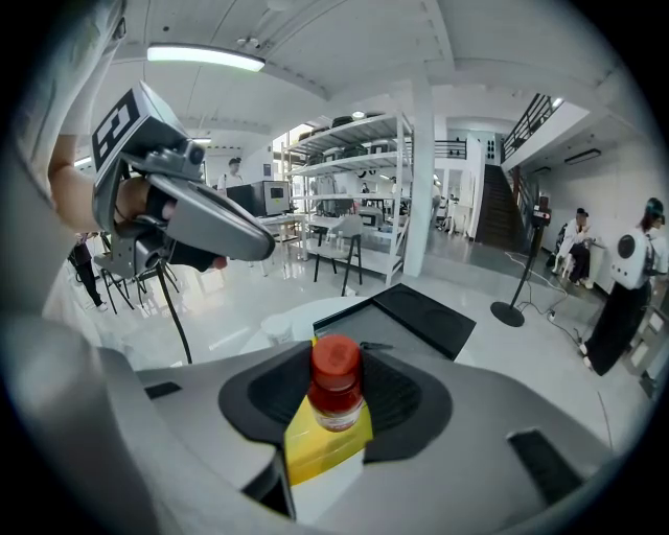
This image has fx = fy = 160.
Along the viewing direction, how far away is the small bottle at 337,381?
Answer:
Depth: 8.2cm.
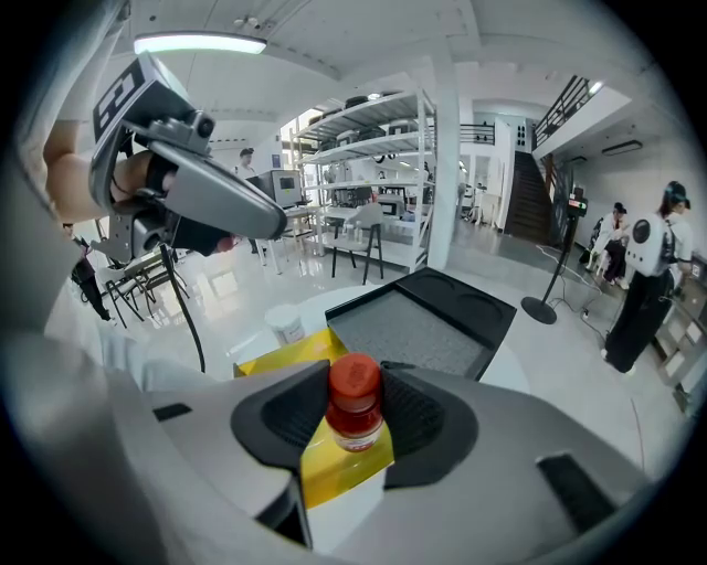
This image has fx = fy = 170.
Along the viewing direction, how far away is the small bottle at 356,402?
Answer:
Depth: 8.1cm.
